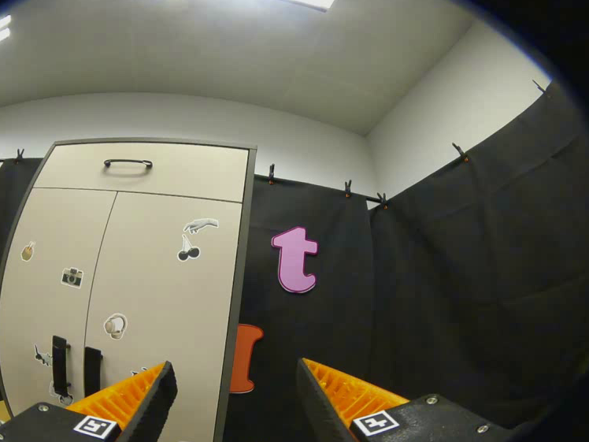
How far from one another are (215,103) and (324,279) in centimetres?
208.4

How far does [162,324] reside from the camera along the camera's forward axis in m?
0.348

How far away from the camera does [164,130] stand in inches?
70.69

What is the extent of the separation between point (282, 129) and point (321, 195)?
4.177 ft

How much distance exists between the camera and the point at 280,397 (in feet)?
2.676

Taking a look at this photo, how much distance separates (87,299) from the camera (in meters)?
0.319

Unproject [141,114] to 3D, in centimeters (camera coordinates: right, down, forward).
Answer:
(-125.8, -112.6, 174.5)

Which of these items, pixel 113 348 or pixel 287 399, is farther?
pixel 287 399

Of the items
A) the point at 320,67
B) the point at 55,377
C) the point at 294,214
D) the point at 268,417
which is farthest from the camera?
the point at 320,67

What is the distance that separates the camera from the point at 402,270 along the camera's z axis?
106.2cm

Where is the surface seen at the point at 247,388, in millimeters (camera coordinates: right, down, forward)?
(-145, 752, 784)

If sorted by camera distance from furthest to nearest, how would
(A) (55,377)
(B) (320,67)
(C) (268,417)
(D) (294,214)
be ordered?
(B) (320,67) > (D) (294,214) > (C) (268,417) > (A) (55,377)

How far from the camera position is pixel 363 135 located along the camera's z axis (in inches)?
108.91

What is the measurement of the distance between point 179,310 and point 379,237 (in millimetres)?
1107

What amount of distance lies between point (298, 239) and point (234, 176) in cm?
66.7

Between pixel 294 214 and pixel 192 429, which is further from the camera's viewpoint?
pixel 294 214

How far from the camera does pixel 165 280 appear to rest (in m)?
0.386

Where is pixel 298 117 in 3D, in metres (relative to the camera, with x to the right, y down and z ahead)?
(0.093, -1.237, 2.465)

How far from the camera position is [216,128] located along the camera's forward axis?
79.41 inches

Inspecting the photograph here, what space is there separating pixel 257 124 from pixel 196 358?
2286mm

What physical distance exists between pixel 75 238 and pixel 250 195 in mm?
379

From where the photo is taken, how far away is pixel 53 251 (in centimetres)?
32.3

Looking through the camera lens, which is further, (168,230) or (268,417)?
(268,417)
